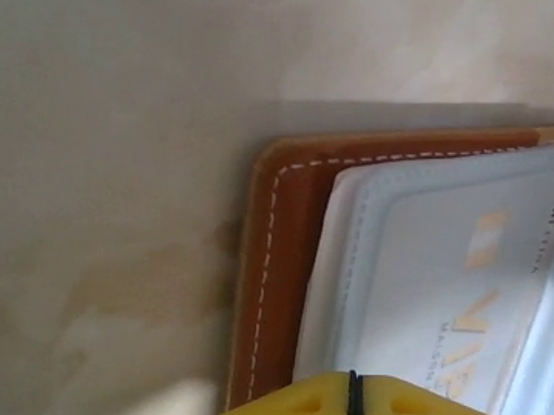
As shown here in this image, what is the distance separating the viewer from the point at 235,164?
0.084 meters

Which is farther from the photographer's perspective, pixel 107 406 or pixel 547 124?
pixel 547 124

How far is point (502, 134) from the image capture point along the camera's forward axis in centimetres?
10.4

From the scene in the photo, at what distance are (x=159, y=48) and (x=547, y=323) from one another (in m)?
0.106

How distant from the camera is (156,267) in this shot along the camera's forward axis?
0.086 m

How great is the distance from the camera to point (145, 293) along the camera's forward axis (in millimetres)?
87

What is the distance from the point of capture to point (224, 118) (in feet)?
0.264

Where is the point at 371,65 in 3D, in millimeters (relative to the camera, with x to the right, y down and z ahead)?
(14, -21, 88)

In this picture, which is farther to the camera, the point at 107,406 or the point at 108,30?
the point at 107,406

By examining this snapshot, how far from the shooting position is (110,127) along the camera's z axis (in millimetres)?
74

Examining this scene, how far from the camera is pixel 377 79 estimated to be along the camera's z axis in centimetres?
9.0

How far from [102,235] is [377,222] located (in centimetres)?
3.8

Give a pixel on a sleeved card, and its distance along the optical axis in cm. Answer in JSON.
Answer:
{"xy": [462, 287], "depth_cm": 10.9}

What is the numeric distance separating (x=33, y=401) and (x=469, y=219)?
71 millimetres

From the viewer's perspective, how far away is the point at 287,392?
0.083 metres

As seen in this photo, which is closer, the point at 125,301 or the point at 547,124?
the point at 125,301

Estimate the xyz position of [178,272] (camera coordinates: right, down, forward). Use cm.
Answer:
(-1.4, 0.9, 8.8)
